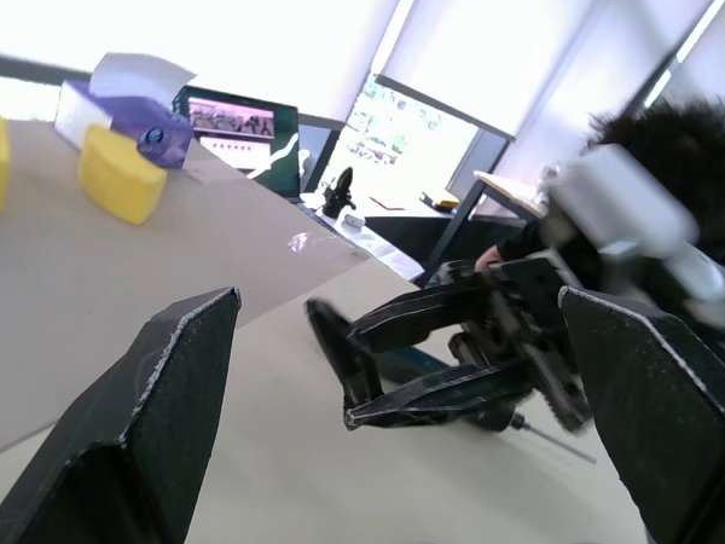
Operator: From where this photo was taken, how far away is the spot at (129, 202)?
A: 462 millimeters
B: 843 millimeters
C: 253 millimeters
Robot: A: 462 millimeters
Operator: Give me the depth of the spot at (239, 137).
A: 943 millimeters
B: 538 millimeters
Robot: A: 943 millimeters
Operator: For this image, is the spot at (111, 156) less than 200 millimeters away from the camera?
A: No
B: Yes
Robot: A: No
